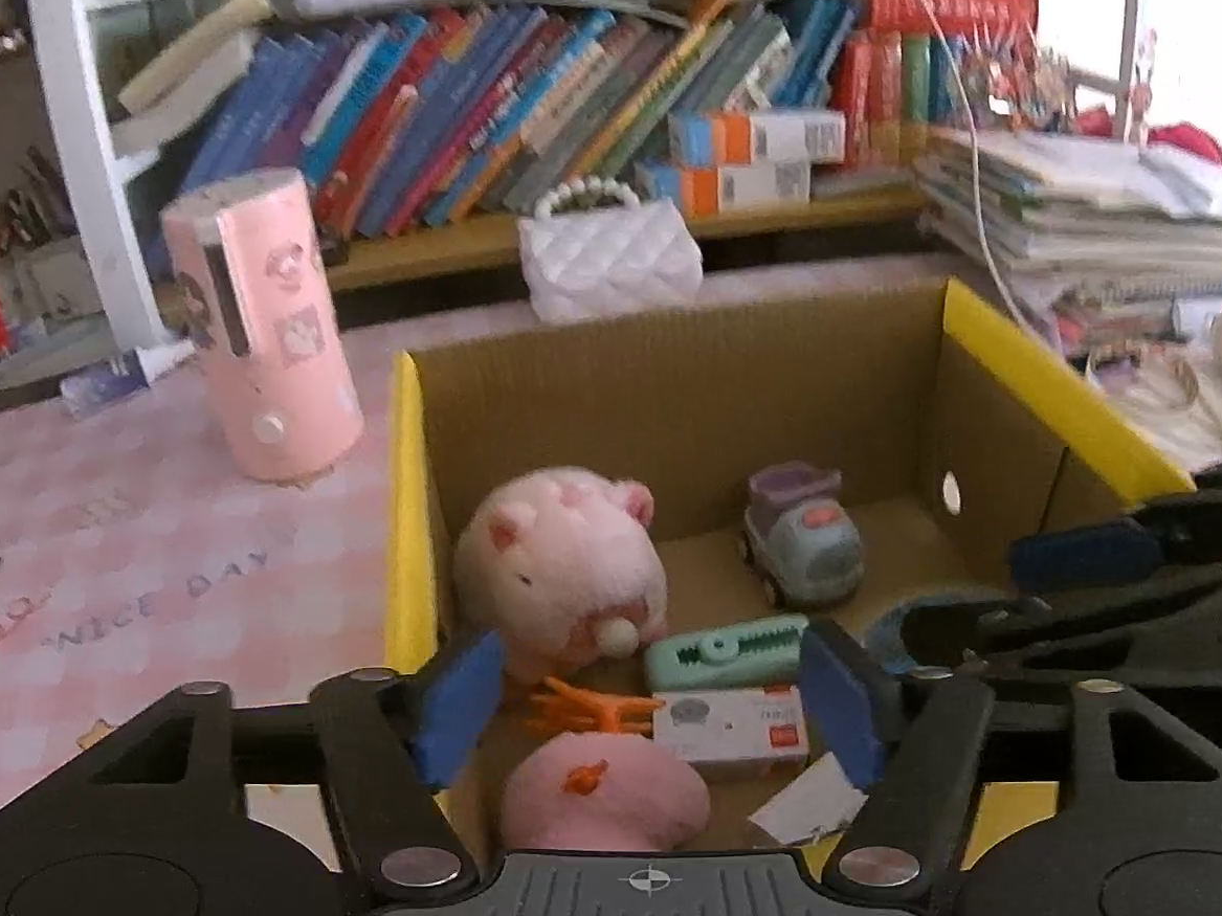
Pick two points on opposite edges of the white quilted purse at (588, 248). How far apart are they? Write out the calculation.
True size ≈ 12.4 cm
Endpoints: (521, 259), (689, 233)
Size in the image = sqrt((689 - 521)^2 + (259 - 233)^2) = 170 px
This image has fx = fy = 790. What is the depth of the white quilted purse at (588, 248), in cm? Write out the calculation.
Distance = focal length * true size / size in the image = 790 * 12.4 / 170 = 57.6 cm
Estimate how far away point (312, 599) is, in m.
0.343
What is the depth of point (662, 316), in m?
0.304
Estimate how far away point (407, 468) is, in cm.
23.4
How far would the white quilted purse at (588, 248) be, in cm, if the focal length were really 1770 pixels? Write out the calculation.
Distance = focal length * true size / size in the image = 1770 * 12.4 / 170 = 129.1 cm
